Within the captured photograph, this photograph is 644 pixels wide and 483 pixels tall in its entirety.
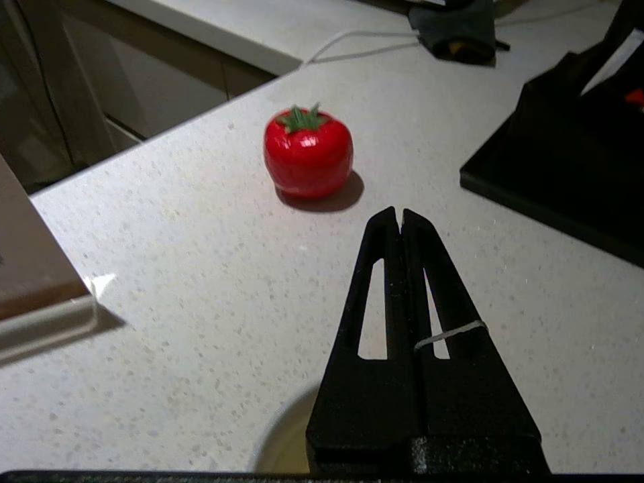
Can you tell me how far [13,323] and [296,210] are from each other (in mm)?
211

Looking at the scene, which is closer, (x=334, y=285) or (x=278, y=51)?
(x=334, y=285)

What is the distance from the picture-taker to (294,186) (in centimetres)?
36.4

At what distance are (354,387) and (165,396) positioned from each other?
0.741ft

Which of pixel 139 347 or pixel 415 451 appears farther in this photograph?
pixel 139 347

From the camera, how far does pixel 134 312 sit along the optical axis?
0.312 m

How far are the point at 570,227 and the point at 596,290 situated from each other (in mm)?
60

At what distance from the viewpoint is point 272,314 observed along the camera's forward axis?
0.308 metres

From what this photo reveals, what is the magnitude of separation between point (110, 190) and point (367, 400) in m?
0.387

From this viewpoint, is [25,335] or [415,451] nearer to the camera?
[415,451]

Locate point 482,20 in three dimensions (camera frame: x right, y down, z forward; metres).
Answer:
(0.222, -0.305, 0.586)

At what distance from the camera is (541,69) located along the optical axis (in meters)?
0.566

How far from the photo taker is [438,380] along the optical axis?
3.02 inches

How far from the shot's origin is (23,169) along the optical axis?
1.511m

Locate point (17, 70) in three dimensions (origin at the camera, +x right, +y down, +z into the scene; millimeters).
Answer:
(-889, -501, 1367)

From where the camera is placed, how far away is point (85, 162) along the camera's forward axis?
5.241 feet

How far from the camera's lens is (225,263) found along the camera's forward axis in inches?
13.44

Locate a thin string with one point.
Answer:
[449, 333]
